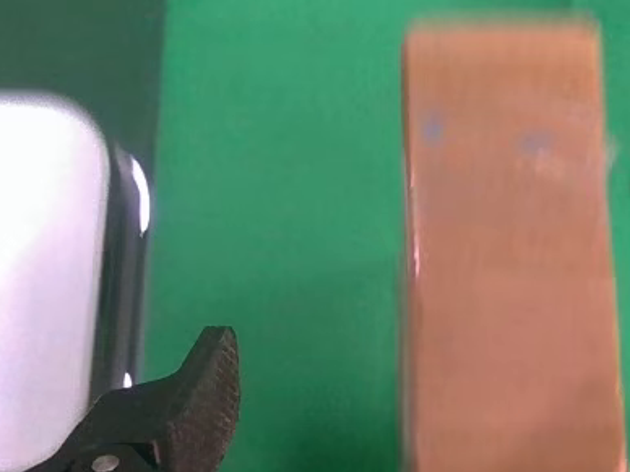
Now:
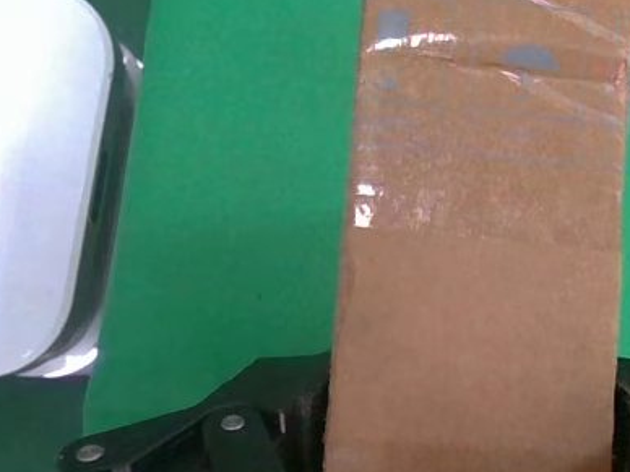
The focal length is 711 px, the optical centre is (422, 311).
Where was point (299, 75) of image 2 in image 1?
[297, 162]
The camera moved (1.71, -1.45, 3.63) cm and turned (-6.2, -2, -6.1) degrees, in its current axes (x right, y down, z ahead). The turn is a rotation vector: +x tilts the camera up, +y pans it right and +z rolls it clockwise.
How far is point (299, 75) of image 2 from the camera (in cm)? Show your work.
In image 1: (297, 162)
Lens distortion: small
Corrected for the turn = (297, 162) rotated by (6.2, 2, 6.1) degrees = (340, 69)
Shift in x = 340 - 299 = 41 px
Pixels from centre = 340 - 422 = -82 px
Depth = (focal length · move right - pixels from centre · move ahead) / shift = (711 · 1.71 - (-82) · 3.63) / 41 = (1215.81 - (-297.66)) / 41 = 1513.47 / 41 = 36.9 cm
